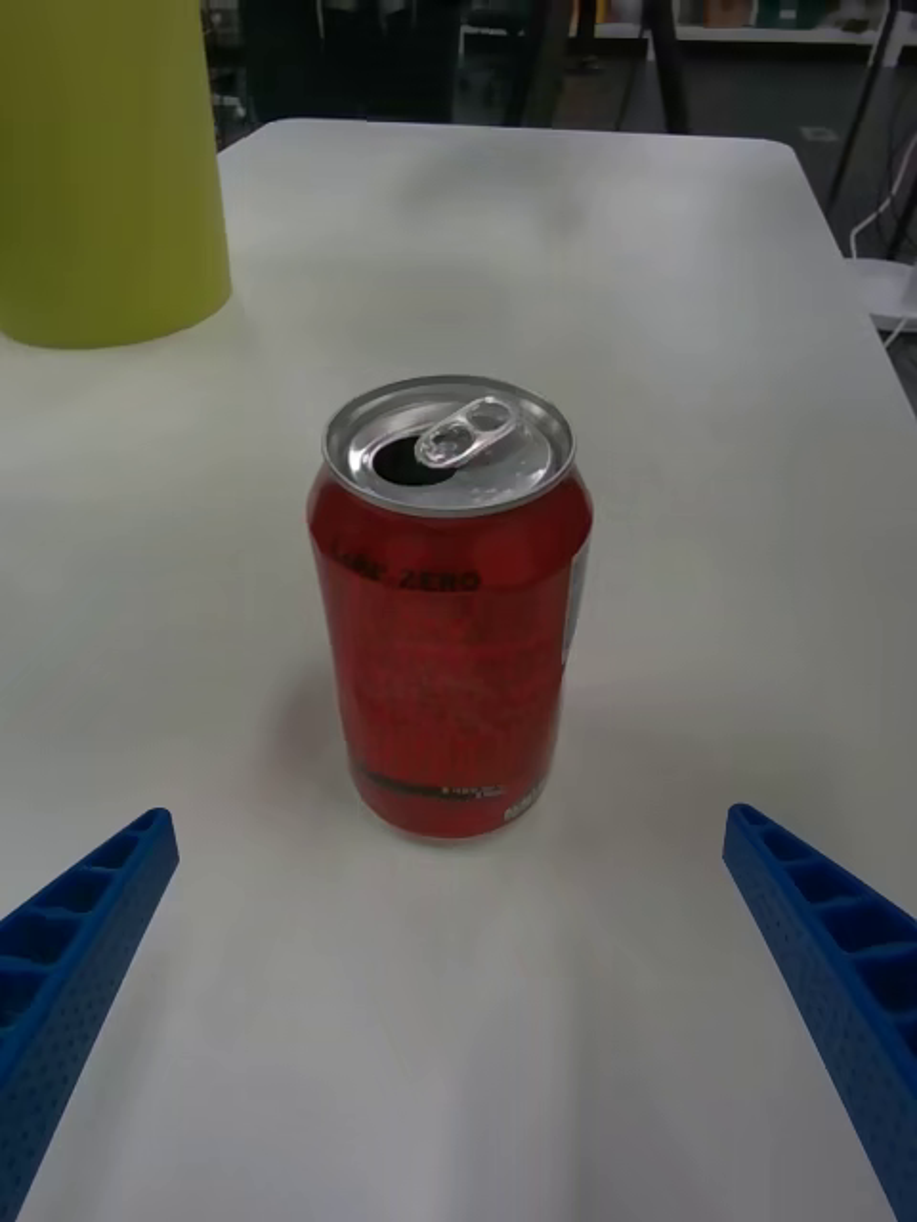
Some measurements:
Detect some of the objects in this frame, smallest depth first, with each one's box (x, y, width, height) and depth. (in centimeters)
- red soda can: [308, 376, 284, 464]; 14.8 cm
- yellow-green container: [0, 0, 231, 348]; 42.5 cm

